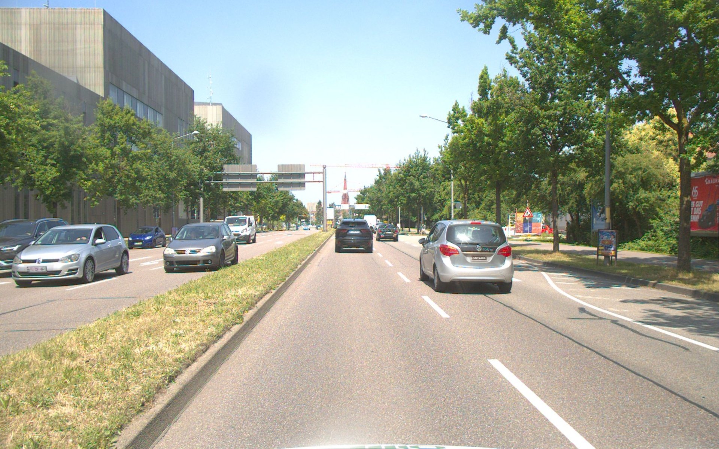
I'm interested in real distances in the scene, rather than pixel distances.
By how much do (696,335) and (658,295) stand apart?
16.5 feet

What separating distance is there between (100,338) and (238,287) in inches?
198

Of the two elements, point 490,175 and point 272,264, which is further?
point 490,175

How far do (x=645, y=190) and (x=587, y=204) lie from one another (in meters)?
9.44

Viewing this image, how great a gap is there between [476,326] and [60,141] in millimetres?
30402

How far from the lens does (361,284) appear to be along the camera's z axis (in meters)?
15.1

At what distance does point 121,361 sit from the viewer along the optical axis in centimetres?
560

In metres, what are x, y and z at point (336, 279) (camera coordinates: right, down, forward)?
(-0.76, 1.48, 15.94)

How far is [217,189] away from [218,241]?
2308 inches

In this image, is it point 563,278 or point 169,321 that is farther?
point 563,278

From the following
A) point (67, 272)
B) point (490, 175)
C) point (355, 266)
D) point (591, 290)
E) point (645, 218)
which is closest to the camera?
point (591, 290)

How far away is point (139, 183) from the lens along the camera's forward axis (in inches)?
2089

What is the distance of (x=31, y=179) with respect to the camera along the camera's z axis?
106 feet

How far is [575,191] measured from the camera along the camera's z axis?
43.1 m

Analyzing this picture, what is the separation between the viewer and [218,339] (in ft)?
22.2

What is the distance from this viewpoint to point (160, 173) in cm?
5298

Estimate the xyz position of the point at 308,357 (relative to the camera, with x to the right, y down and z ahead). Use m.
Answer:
(-0.66, 1.51, 7.01)

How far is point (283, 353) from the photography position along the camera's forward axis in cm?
707

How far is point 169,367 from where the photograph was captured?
529 centimetres

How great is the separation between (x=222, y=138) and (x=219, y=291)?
6699 cm

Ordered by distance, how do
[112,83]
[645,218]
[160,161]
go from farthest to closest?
[112,83] > [160,161] > [645,218]

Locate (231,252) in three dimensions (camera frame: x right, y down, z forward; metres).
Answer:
(-4.41, 1.01, 19.91)

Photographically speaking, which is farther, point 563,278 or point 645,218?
point 645,218
